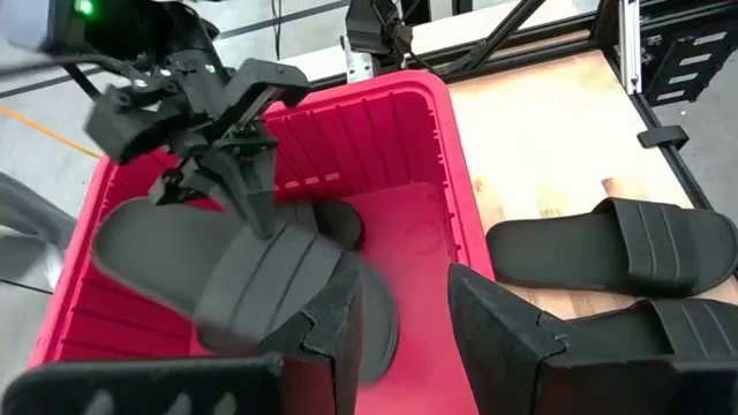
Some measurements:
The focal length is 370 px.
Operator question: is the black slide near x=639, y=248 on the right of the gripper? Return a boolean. True
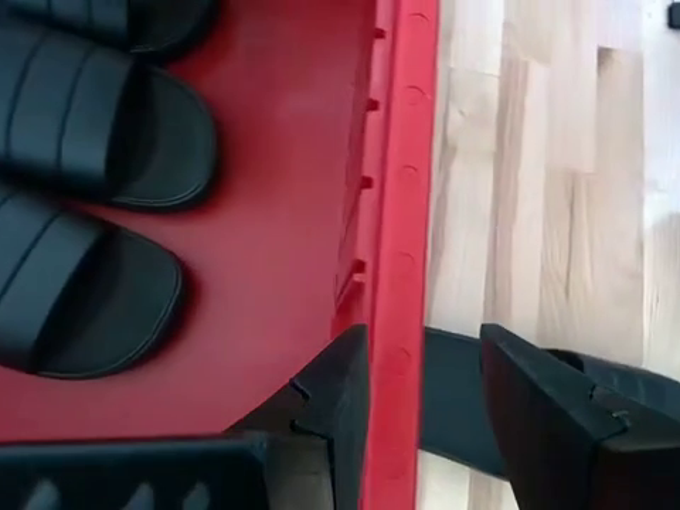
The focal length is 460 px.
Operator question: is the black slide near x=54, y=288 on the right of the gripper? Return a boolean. False
